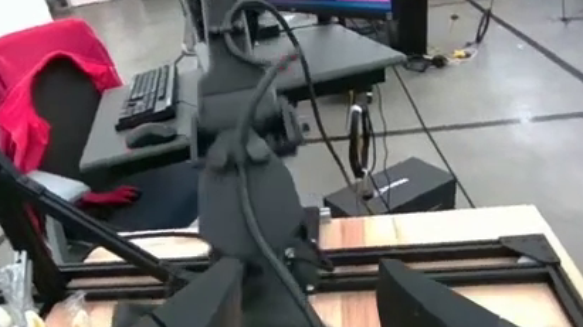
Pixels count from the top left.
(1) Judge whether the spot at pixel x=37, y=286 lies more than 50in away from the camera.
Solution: No.
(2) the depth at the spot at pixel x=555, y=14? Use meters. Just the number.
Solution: 4.878
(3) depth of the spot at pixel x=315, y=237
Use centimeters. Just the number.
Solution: 74.3
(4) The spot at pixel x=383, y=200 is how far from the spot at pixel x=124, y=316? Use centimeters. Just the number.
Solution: 166.4
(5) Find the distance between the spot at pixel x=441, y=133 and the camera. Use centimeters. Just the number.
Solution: 297.0
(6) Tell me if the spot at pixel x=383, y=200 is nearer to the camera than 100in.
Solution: Yes.
